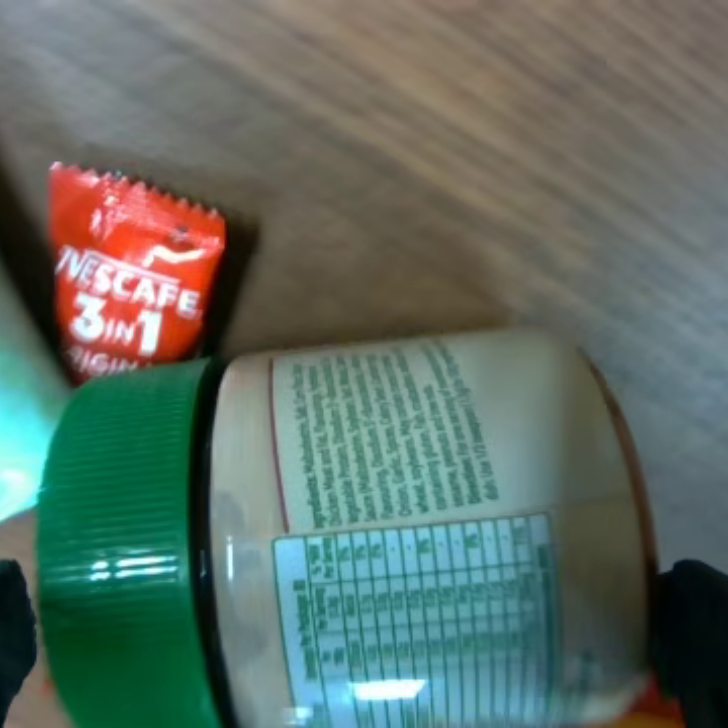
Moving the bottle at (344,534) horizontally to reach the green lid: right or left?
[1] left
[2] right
[1]
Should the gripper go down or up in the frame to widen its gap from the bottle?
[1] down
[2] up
[1]
